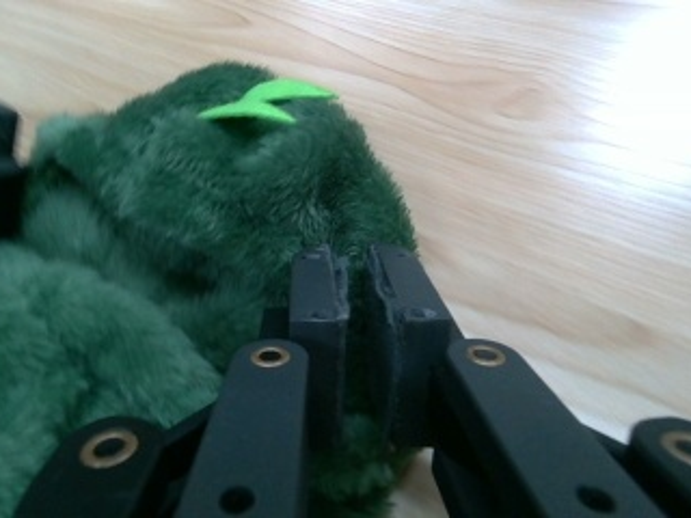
Assess if the point at (260, 363) is at a larger distance from the camera than the point at (31, 186).
No.
what is distance of the point at (100, 296) to the camera
Answer in metres.
0.077
How much further from the camera does the point at (605, 249) appear to be than the point at (31, 452), in metres?
0.051
Looking at this photo, what's the depth of the point at (661, 55), in metres?
0.147
Is distance camera to the point at (65, 339) smaller than 0.03 m?
No.
